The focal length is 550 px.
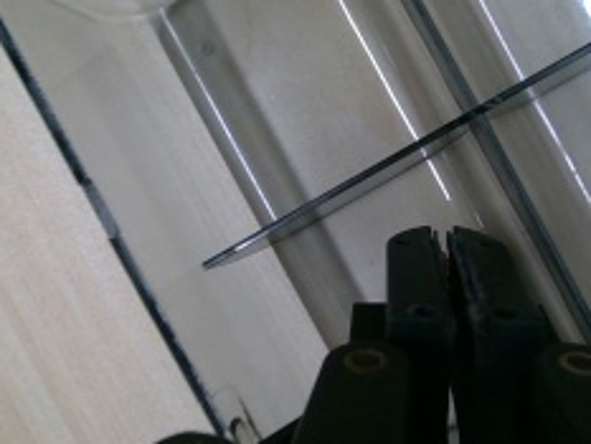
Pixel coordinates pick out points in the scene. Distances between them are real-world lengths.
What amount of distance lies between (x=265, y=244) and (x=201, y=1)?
5.9cm

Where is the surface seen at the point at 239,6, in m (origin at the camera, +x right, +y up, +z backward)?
(-0.012, 0.050, -0.131)

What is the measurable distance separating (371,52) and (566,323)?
0.075m

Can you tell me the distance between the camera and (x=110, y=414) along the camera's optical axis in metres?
0.151

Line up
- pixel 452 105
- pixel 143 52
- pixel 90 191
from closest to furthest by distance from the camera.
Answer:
pixel 90 191, pixel 452 105, pixel 143 52

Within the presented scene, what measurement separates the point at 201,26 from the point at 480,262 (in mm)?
88

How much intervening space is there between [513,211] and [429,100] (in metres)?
0.031

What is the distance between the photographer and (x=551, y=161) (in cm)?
11.3

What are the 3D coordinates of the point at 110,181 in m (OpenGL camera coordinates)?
(-0.033, 0.007, -0.105)

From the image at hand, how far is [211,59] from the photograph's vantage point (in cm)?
13.5

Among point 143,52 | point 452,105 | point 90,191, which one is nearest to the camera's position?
point 90,191

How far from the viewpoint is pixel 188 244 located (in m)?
0.141

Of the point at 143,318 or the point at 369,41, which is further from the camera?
the point at 143,318

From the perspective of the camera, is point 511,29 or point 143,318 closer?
point 511,29

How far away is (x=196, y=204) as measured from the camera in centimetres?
13.9

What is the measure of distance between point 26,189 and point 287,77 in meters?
0.075

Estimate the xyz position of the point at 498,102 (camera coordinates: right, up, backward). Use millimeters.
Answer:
(44, 26, -115)

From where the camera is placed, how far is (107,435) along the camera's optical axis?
0.152m

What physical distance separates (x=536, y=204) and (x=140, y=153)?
3.74 inches

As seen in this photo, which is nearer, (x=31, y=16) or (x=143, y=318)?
(x=31, y=16)

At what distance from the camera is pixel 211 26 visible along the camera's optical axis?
13.4 cm

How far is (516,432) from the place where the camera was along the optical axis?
2.81 inches

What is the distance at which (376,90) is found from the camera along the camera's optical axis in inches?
4.85
